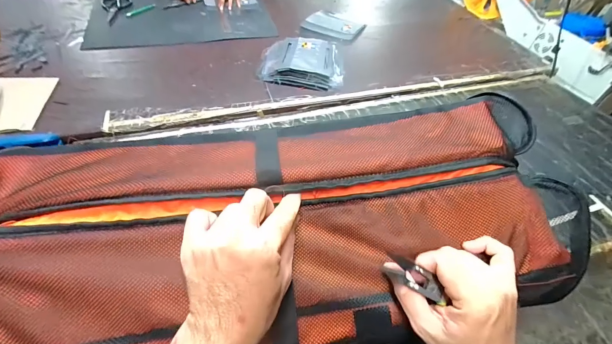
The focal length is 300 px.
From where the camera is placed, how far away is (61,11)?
111.9 cm

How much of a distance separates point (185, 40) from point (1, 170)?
0.897 meters

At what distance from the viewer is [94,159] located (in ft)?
1.131

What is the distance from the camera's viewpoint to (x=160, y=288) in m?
0.304

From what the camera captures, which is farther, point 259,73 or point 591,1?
point 591,1

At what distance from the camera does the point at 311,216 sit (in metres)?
0.326

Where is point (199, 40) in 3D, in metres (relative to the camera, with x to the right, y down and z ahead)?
(-0.385, -0.476, 1.088)

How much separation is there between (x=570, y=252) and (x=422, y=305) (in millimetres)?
184

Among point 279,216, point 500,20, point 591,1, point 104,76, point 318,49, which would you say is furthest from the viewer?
point 591,1

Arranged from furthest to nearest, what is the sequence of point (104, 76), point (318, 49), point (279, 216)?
point (318, 49)
point (104, 76)
point (279, 216)

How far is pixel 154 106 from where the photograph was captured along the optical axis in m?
0.836

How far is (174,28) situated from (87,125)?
1.807 feet

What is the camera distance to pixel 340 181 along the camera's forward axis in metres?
0.321

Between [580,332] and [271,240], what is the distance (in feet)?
5.385

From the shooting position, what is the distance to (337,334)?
0.309 meters

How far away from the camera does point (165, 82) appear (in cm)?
89.6

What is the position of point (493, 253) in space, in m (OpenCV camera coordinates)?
(0.192, 0.084, 0.309)

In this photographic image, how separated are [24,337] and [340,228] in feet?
0.980

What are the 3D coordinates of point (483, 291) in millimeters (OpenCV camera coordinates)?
(154, 103, 261)

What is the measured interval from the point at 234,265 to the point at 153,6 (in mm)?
1353

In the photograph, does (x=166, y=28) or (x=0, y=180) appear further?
(x=166, y=28)

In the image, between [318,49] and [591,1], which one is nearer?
[318,49]

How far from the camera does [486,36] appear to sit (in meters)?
1.315
